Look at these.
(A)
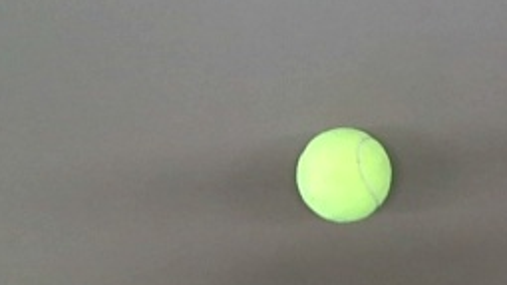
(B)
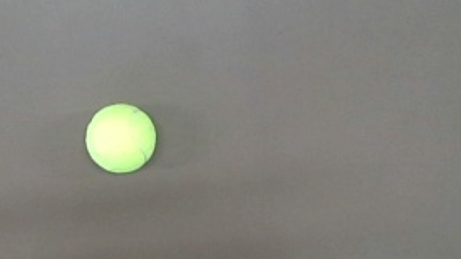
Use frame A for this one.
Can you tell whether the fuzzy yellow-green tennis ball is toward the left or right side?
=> right
